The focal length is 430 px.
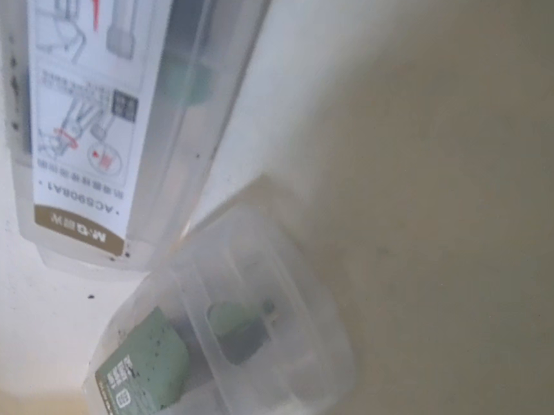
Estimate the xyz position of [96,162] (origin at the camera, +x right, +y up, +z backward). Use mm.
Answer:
(-34, 8, -80)

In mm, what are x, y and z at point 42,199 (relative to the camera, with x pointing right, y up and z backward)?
(-48, 1, -85)

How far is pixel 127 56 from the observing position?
0.078 m

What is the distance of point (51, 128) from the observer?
0.075 metres

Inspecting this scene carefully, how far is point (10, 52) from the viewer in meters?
0.070

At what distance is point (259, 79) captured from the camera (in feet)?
0.267

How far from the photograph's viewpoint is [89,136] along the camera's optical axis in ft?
0.252

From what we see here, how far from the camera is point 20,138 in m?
0.077

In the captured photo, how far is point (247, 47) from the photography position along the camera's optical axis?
0.078m

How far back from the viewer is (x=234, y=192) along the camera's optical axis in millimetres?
93

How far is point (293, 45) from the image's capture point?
0.076m

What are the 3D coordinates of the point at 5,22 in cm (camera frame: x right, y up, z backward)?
(-4.2, 2.6, -6.7)
